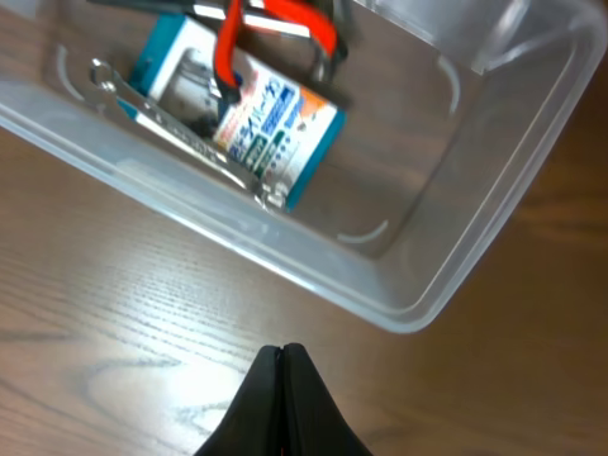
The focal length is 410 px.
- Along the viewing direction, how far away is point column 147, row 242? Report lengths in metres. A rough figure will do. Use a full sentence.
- The depth of point column 147, row 242 is 0.31m.
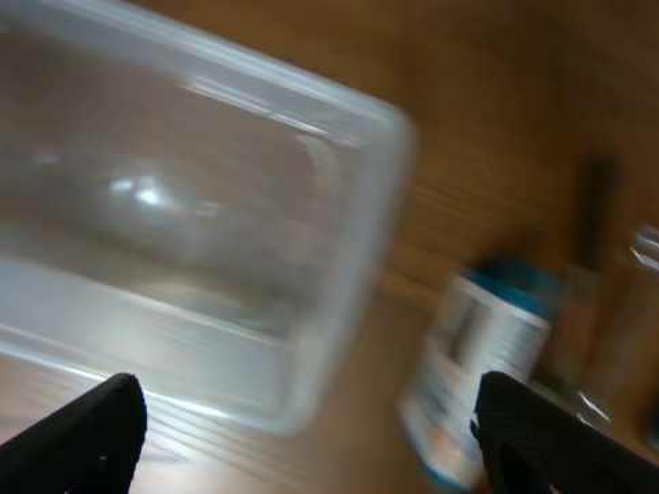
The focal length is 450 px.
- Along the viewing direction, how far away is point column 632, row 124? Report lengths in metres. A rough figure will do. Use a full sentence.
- The depth of point column 632, row 124 is 0.34m.
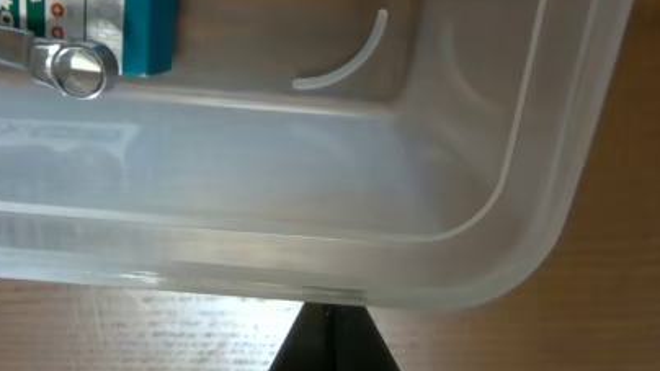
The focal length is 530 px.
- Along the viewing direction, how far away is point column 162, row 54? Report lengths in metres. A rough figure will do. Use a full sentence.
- The depth of point column 162, row 54 is 0.16m.
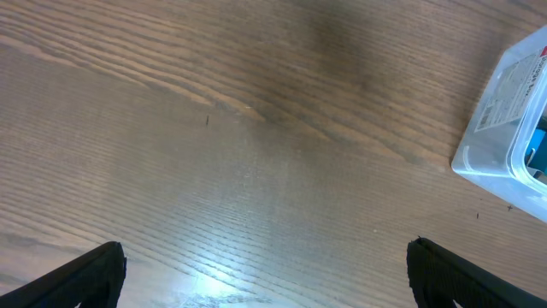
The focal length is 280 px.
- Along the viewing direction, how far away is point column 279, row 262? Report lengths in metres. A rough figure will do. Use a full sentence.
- The depth of point column 279, row 262 is 0.30m.
